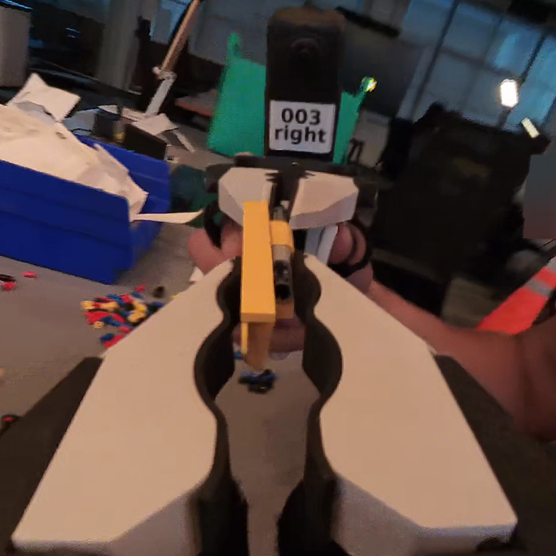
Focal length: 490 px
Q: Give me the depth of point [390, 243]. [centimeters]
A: Looks like 142.7 cm.
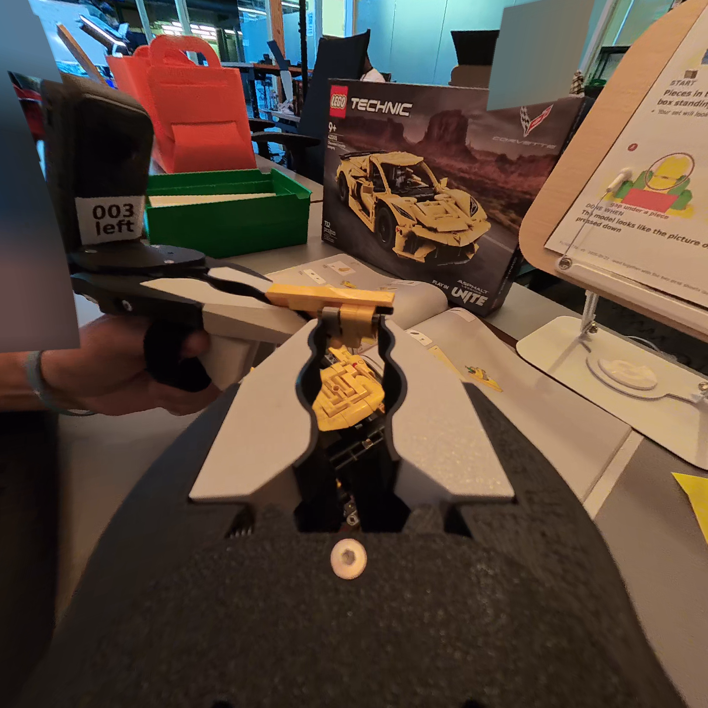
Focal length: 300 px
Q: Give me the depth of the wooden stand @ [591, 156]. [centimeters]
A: Looks like 30.1 cm.
